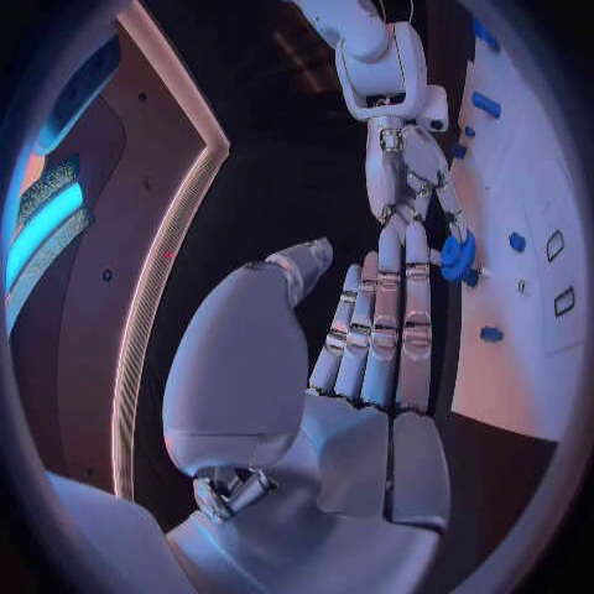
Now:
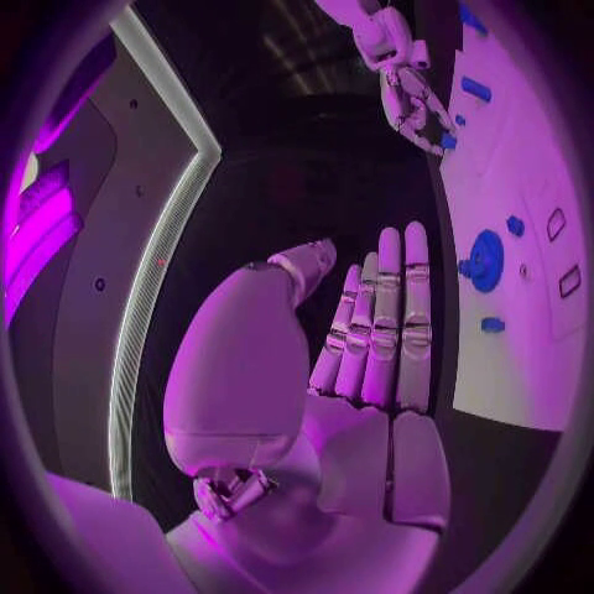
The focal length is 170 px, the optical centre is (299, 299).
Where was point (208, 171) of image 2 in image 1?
[216, 165]
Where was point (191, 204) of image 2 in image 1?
[198, 198]
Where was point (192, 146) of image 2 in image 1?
[201, 141]
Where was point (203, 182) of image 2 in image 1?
[211, 176]
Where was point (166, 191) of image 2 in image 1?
[174, 184]
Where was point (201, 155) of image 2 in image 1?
[209, 149]
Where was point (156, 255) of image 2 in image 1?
[163, 247]
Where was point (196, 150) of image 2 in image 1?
[204, 144]
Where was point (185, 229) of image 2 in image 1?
[192, 223]
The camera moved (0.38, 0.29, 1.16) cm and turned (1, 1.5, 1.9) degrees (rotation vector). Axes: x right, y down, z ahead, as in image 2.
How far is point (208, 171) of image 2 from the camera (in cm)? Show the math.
Match in image 1: (216, 165)
Lens distortion: too large to triangulate
Depth by eye ≈ 122.3 cm
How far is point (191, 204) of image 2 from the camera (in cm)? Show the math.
Match in image 1: (198, 198)
Lens distortion: too large to triangulate
Depth by eye ≈ 115.5 cm
